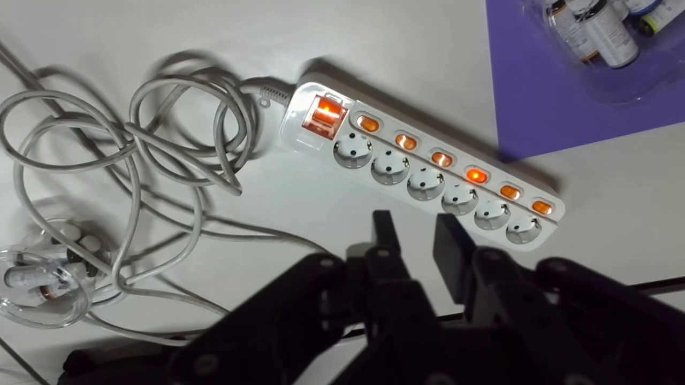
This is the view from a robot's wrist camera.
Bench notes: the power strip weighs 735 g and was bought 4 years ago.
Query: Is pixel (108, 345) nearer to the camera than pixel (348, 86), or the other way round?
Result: Pixel (348, 86)
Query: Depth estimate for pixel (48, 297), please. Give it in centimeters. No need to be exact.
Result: About 48cm
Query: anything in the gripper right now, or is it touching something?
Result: No, the jaws are open with nothing between them.
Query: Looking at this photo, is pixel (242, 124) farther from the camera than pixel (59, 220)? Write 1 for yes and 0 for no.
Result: 0
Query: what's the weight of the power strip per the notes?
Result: 735 g
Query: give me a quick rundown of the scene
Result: A white multi-socket strip with orange switches lies on a pale surface, with its grey cable loosely coiled to the left. Clear containers of small vials sit at the lower left and upper right, the latter over a purple sheet. Black gripper fingers reach in from the bottom.
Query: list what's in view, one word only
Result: Clutter
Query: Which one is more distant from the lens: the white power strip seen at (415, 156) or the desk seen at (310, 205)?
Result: The desk
